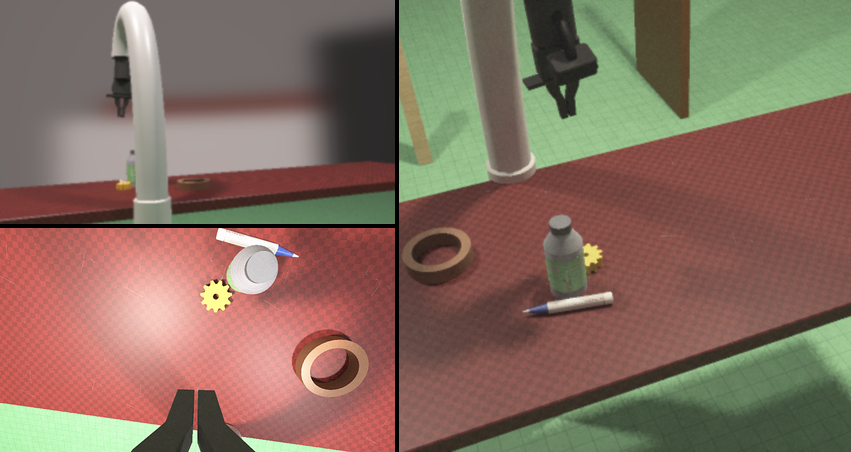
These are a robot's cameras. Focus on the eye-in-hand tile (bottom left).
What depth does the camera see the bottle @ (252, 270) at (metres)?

Approximately 0.184 metres

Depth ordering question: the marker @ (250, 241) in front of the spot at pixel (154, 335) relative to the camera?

Yes

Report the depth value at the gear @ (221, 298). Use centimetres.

Approximately 29.6 centimetres

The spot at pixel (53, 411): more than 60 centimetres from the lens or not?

Yes

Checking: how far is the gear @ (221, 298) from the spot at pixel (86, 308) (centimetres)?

Approximately 24.8 centimetres

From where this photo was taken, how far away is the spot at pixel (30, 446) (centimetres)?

Approximately 142.6 centimetres

